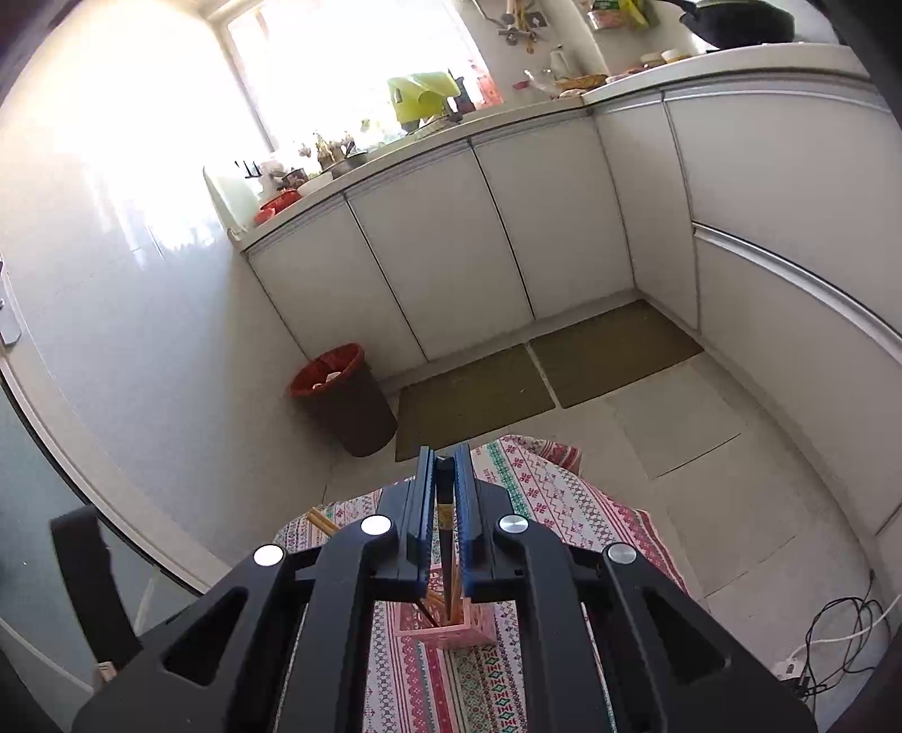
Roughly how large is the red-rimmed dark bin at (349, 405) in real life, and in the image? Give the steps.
Real size: about 36.7 cm
Opposite edges: (319, 356), (367, 455)
Size in the image = sqrt((367 - 319)^2 + (455 - 356)^2) = 110 px
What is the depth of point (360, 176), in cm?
86.9
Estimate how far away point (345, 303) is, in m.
1.096
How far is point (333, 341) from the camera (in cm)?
117.0
